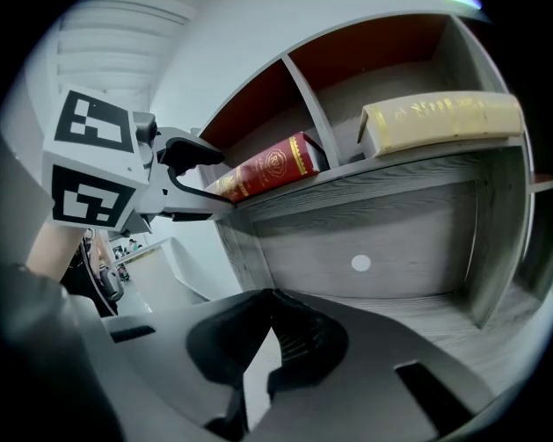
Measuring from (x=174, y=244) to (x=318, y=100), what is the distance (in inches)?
54.54

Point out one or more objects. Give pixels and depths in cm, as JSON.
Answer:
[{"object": "red book", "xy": [264, 173], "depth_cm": 16.8}]

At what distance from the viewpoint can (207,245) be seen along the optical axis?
0.693 meters

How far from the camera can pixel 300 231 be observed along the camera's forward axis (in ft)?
1.197

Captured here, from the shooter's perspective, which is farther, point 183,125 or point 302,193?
point 183,125

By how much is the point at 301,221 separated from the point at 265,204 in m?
0.116

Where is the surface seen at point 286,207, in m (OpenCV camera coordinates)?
(0.026, -0.035, 0.352)

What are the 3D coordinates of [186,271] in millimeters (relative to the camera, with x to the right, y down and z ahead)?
(-848, 482, 1074)

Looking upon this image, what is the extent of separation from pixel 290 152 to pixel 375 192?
19.7 centimetres

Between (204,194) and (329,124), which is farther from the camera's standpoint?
(329,124)

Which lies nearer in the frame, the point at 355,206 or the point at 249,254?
the point at 355,206

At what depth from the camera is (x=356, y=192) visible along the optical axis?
24.2 cm

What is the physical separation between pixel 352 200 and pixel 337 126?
0.534 feet

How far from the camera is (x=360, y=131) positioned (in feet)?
0.486

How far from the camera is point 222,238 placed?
348mm

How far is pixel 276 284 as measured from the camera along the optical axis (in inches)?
19.02

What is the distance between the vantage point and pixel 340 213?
29.2 centimetres

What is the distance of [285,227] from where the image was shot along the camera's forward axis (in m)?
0.385
